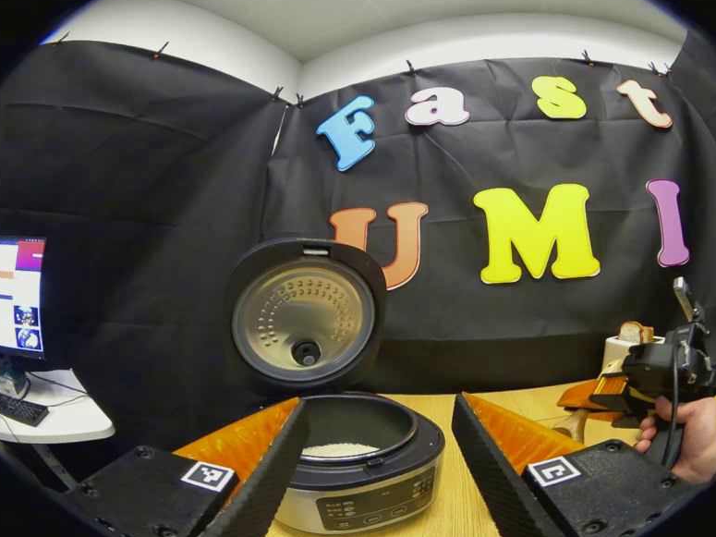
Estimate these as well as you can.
Of the cooker at (362, 478) and pixel (559, 104), which one is farther from the camera? Pixel (559, 104).
Could you estimate how far pixel (595, 425) is from the camera? About 33.6 centimetres.
Pixel (543, 385) is how far from the camera? About 61.7 centimetres.
200 centimetres: is pixel (373, 109) farther than that from the camera? (yes/no) No.
Is pixel (324, 309) more distant from the camera than 50 centimetres? (yes/no) No.
